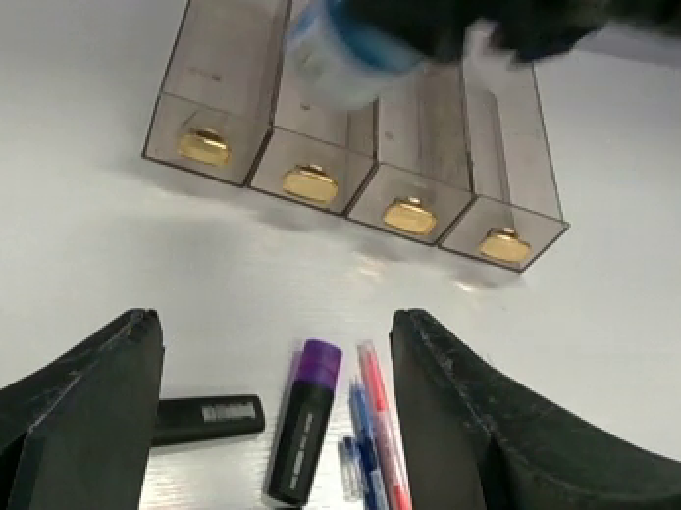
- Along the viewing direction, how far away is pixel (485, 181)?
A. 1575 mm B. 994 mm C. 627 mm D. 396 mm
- C
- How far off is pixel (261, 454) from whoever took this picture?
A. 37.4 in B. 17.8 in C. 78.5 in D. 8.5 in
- B
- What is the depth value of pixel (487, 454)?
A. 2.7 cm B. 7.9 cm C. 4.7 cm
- B
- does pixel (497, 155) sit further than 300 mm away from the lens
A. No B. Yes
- B
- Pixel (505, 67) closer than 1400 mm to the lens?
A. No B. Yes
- B
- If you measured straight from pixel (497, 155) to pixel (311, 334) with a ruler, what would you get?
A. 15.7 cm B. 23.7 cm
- B
